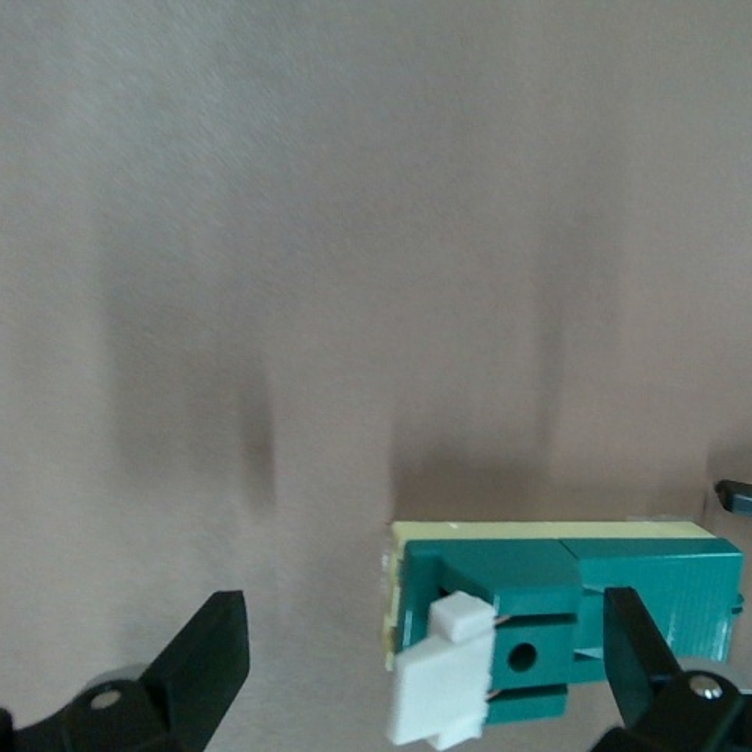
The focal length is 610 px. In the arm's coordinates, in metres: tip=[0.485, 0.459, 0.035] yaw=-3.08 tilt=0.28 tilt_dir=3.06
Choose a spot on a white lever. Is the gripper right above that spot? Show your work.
White lever: at (439, 705)
Where the gripper would land: (425, 599)
Offset right in the image ≈ 0.000 m
Offset up in the image ≈ -0.020 m
Image right, in the arm's axes = (cos(yaw), sin(yaw)) = (cos(-3.08), sin(-3.08)) = (-0.998, -0.062)
Image up, in the arm's axes = (-sin(yaw), cos(yaw)) = (0.062, -0.998)
Move = offset right · image right + offset up · image up = 0.000 · (-0.998, -0.062) + (-0.020) · (0.062, -0.998) = (-0.001, 0.020) m
New position = tip + move = (0.485, 0.459) + (-0.001, 0.020) = (0.484, 0.479) m
Length of the move = √((-0.001)² + 0.020²) = 0.02002 m
Lined up (within 0.02 m)? 0.02002 ≥ 0.02, so no
